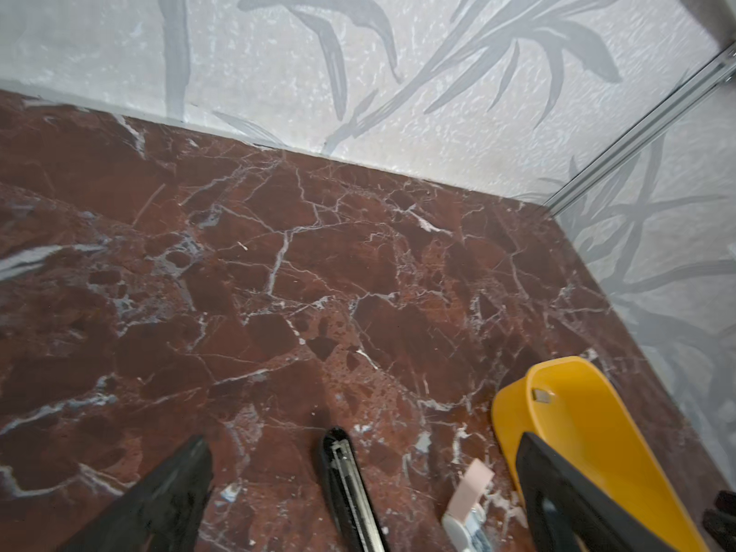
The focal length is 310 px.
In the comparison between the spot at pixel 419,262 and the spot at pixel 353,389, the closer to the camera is the spot at pixel 353,389.
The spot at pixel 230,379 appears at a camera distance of 25.3 cm.
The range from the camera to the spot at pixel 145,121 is 34.3 cm.
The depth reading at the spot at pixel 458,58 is 43.3 cm.
